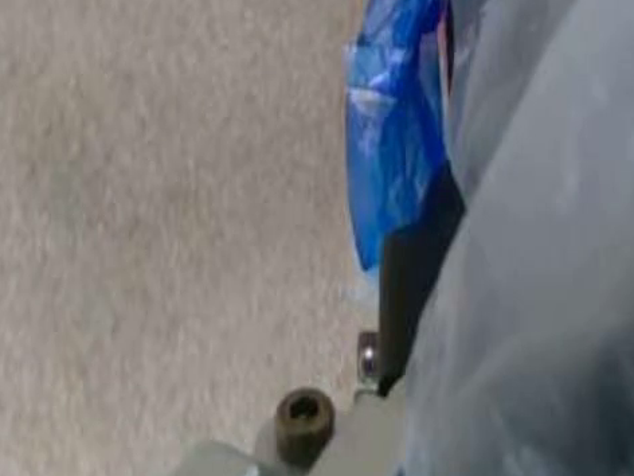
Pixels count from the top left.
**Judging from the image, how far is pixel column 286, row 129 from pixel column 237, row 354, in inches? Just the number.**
3.4

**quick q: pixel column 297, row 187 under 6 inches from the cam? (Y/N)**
N

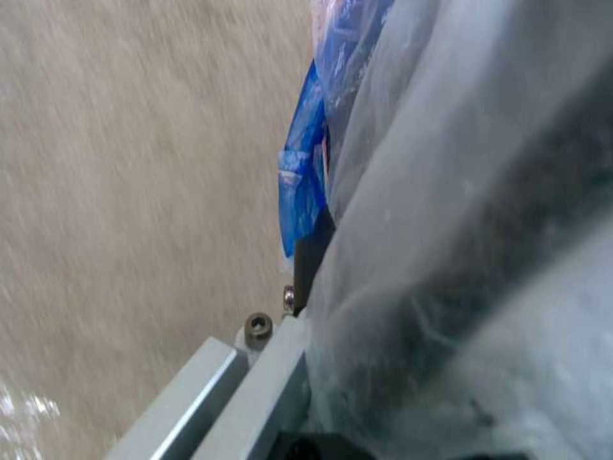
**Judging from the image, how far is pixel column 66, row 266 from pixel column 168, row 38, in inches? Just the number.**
7.6

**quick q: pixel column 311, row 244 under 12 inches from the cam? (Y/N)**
Y

